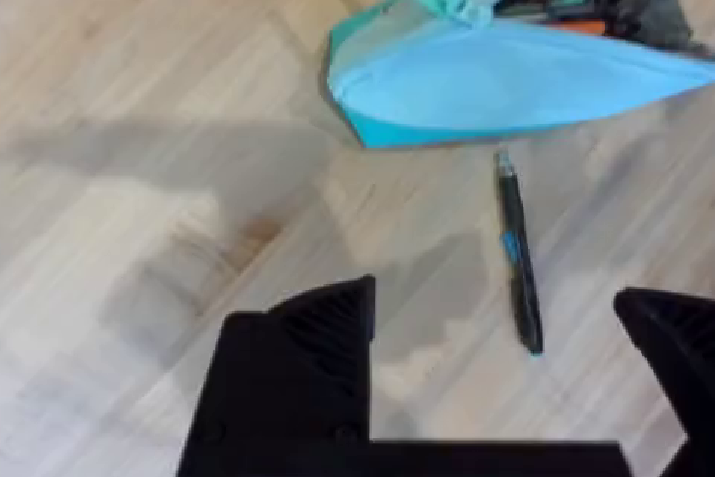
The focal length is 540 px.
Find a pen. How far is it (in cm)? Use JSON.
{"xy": [521, 252], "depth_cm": 36.7}
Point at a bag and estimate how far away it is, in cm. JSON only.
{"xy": [499, 74], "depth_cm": 28.3}
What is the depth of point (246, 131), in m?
0.313
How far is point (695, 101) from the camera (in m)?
0.416
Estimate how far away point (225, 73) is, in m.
0.307
